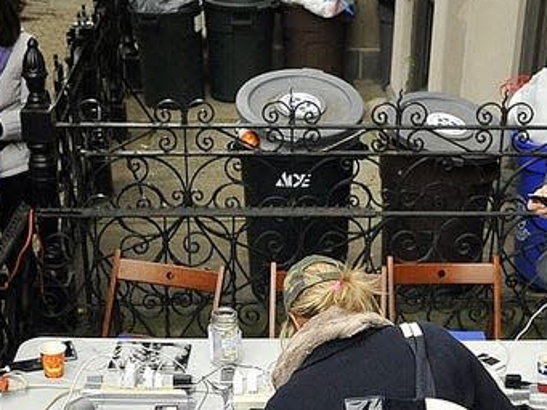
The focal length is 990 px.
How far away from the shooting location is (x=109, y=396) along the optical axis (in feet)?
11.5

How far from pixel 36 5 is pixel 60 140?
862 centimetres

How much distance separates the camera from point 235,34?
9.58 m

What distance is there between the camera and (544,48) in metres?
7.05

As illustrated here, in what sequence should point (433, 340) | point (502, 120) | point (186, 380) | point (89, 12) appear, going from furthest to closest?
point (89, 12), point (502, 120), point (186, 380), point (433, 340)

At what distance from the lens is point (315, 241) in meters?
5.78

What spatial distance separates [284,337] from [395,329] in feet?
1.60

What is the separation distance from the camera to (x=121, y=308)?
5654 millimetres

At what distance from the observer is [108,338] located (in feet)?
13.5

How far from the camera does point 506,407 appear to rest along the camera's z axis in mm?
2441

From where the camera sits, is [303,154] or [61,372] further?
[303,154]

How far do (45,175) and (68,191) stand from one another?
46 centimetres

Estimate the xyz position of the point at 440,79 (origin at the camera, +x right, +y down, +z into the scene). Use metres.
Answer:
(1.28, -0.96, 7.74)

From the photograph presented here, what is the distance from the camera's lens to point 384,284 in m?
4.59

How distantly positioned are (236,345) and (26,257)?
1.22m

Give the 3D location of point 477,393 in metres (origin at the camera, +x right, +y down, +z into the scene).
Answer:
(0.49, 0.45, 2.36)

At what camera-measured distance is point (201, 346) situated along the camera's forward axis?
394cm

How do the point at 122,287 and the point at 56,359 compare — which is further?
the point at 122,287

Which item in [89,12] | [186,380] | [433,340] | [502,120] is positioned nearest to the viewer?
[433,340]

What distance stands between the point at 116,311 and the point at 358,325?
3.24 m

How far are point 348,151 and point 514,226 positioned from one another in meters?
1.11

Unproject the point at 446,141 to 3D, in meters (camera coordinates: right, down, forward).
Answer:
(0.97, -0.35, 5.62)

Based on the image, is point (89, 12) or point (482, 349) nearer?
point (482, 349)
